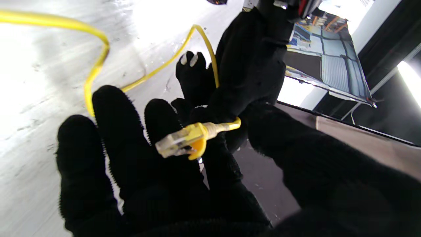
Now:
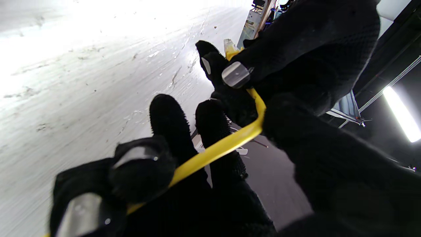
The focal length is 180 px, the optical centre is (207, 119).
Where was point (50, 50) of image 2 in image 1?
[49, 87]
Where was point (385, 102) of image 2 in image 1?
[400, 79]
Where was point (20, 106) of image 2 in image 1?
[30, 135]
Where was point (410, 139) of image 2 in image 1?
out of view
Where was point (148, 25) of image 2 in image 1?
[133, 46]
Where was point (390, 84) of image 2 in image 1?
[406, 58]
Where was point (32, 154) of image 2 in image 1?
[46, 169]
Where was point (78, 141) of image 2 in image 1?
hidden
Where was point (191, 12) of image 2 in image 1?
[176, 22]
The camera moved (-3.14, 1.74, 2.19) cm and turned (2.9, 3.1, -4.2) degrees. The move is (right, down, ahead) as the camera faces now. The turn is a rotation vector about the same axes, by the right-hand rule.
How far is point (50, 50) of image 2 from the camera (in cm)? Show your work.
Same point in image 1: (49, 87)
Lens distortion: small
Corrected for the turn = (49, 87) rotated by (-2.9, -3.1, 4.2) degrees = (35, 83)
Shift in y = 83 - 50 = 33 px
Pixels from centre = 83 - 119 = -36 px
Depth = (focal length × move down - pixels from centre × move ahead) / shift = (180 × 1.74 - (-36) × 2.19) / 33 = (313.2 - (-78.84)) / 33 = 392.04 / 33 = 11.9 cm
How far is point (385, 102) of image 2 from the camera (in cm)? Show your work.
Same point in image 1: (400, 79)
Lens distortion: small
Corrected for the turn = (400, 79) rotated by (-2.9, -3.1, 4.2) degrees = (381, 103)
Shift in x = 381 - 385 = -4 px, too small to triangulate
Depth by eye ≈ 339.3 cm
